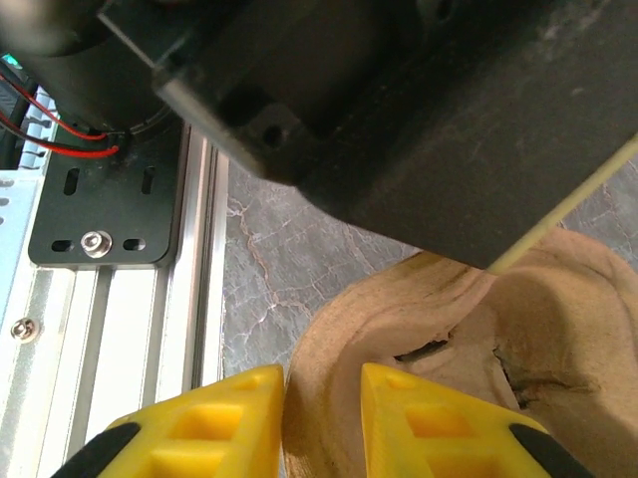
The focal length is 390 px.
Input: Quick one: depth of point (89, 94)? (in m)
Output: 0.174
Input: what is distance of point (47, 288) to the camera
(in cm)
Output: 19.0
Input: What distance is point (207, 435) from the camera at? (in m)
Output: 0.072
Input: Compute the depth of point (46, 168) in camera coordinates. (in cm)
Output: 21.2
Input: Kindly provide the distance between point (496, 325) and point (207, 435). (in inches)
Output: 4.2
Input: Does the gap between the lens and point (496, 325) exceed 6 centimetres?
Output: yes
